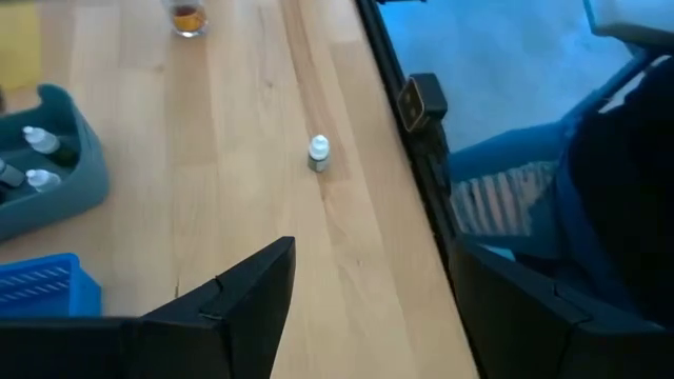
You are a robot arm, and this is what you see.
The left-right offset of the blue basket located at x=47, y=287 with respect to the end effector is twenty-three centimetres to the left.
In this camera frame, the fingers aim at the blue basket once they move down.
